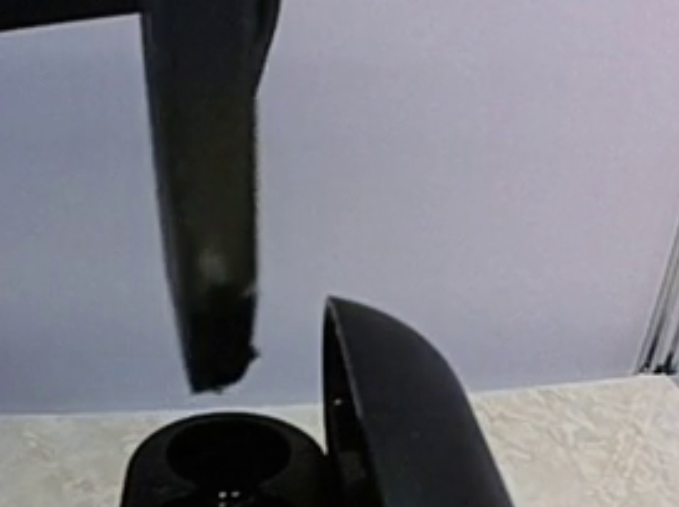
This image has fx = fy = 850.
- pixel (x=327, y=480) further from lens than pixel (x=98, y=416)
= No.
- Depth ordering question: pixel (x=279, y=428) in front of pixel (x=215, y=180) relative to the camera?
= No.
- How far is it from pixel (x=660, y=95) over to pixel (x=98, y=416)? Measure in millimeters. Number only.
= 541
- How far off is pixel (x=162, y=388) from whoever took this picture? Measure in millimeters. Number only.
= 704
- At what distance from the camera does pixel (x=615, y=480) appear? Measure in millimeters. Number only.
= 622
